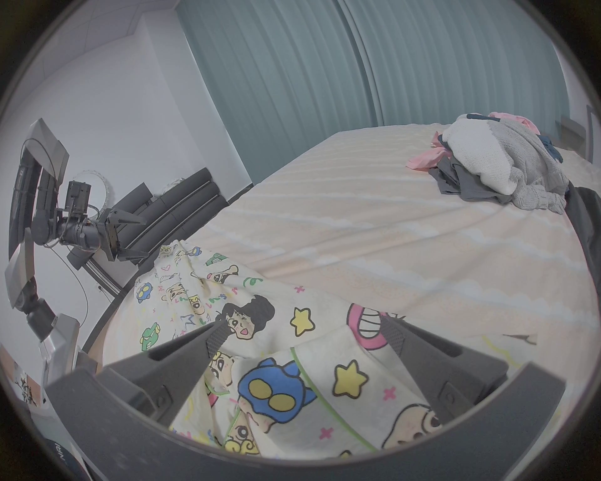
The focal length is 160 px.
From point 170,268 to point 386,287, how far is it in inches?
14.13

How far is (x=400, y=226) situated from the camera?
0.177 metres

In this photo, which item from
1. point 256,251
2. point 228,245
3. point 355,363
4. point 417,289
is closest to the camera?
point 355,363

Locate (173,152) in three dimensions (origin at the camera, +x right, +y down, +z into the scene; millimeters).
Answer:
(-1343, -934, 1322)

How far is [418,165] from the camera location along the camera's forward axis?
26.9 centimetres

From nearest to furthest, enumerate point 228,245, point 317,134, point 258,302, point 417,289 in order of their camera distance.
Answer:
point 417,289 → point 258,302 → point 228,245 → point 317,134

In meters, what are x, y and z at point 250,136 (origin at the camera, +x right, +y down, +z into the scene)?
(-0.552, -1.157, 1.575)

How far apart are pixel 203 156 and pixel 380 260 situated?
6.645 feet

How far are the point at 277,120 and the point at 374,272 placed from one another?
170.0 cm

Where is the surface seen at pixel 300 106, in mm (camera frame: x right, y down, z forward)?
(1, -1148, 1151)

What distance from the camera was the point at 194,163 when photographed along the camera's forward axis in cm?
149.3

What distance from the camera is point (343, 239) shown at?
192 millimetres

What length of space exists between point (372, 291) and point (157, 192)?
6.652 ft

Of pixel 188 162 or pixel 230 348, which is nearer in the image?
pixel 230 348

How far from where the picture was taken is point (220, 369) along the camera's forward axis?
105 mm

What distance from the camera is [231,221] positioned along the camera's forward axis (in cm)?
37.5

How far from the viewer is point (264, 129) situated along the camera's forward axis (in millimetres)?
1461

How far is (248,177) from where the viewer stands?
6.657 ft

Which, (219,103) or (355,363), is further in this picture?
(219,103)

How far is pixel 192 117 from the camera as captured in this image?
128.8cm

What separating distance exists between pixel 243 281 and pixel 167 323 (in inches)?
5.17

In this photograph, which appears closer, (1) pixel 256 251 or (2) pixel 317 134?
(1) pixel 256 251

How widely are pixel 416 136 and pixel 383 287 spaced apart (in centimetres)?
67.5
